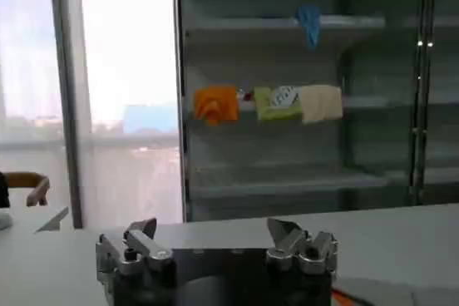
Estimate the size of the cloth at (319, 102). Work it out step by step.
Actual size ≈ 15.0 cm
Edges: (318, 85), (322, 120)
Apparent size = √((322 − 318)² + (120 − 85)²) = 35 px
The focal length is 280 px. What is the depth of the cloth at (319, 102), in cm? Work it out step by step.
Distance from the camera = focal length × actual size / apparent size = 280 × 15.0 / 35 = 120.0 cm
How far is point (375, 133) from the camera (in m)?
1.335
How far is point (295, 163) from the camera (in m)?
1.576
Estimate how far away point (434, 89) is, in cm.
160.4
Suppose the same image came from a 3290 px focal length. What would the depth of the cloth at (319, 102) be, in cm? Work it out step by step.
Distance from the camera = focal length × actual size / apparent size = 3290 × 15.0 / 35 = 1410.0 cm
